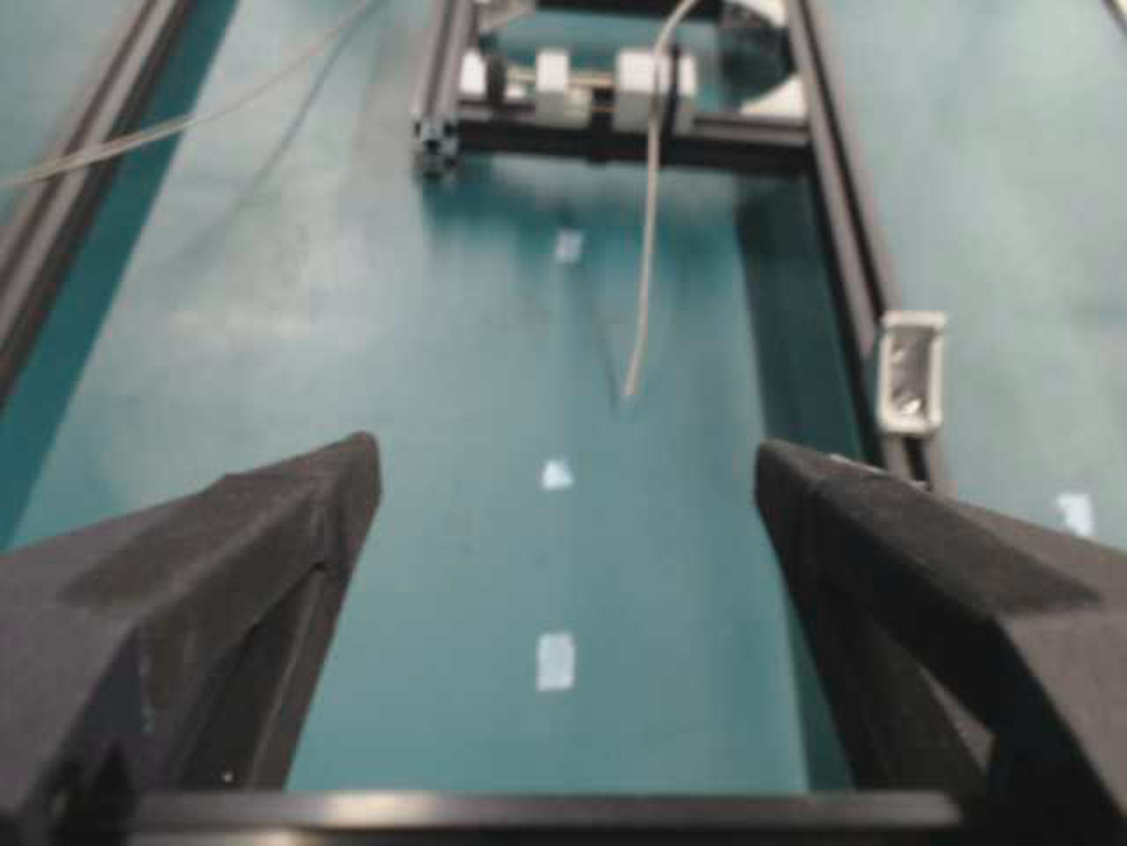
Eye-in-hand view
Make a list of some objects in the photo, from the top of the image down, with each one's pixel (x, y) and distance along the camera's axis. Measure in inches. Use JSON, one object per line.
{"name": "silver metal bracket", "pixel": [788, 104], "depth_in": 19.4}
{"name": "white cable", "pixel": [655, 120], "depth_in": 18.4}
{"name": "black aluminum frame", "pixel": [46, 226], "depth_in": 16.8}
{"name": "white tape piece", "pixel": [569, 242], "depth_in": 18.4}
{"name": "black aluminum frame", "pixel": [865, 289], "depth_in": 16.0}
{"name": "silver metal bracket", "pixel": [911, 344], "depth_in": 14.0}
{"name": "white tape piece", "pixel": [557, 474], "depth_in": 15.0}
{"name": "white tape piece", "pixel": [1078, 513], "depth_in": 15.1}
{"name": "white tape piece", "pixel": [555, 651], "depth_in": 13.2}

